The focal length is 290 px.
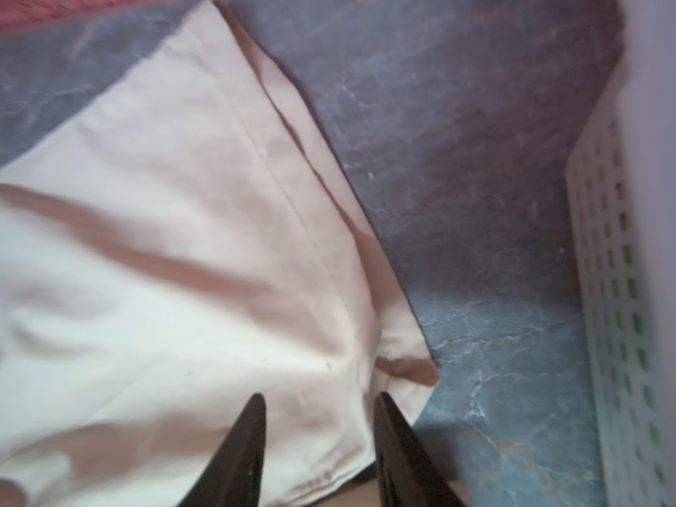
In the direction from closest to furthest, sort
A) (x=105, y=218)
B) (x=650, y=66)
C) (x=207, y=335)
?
(x=650, y=66), (x=207, y=335), (x=105, y=218)

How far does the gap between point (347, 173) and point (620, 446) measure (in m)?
0.17

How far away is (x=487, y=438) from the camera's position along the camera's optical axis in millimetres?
160

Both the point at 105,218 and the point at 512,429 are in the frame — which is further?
the point at 105,218

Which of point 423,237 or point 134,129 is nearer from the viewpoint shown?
point 423,237

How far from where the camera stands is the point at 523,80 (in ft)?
0.59

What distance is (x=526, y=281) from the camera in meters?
0.17

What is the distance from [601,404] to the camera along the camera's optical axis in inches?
5.61

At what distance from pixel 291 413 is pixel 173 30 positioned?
286 millimetres

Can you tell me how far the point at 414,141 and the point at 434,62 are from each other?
0.05 meters

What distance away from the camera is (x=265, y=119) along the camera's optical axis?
0.651 ft

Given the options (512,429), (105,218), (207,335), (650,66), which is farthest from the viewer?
(105,218)

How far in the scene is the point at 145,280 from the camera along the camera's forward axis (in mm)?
184

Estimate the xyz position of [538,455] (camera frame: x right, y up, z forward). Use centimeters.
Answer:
(10.0, -9.5, 15.6)

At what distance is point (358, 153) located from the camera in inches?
7.41

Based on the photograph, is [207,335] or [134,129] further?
[134,129]

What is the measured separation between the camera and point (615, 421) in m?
0.13

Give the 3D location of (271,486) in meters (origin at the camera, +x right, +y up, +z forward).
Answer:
(-0.038, -0.123, 0.163)

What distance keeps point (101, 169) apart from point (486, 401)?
0.992 ft

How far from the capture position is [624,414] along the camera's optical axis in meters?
0.12

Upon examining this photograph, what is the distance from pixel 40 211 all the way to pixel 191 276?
15.1cm

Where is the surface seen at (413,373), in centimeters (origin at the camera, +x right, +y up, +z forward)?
(4.2, -6.3, 16.8)

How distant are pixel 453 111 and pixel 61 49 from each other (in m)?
0.34
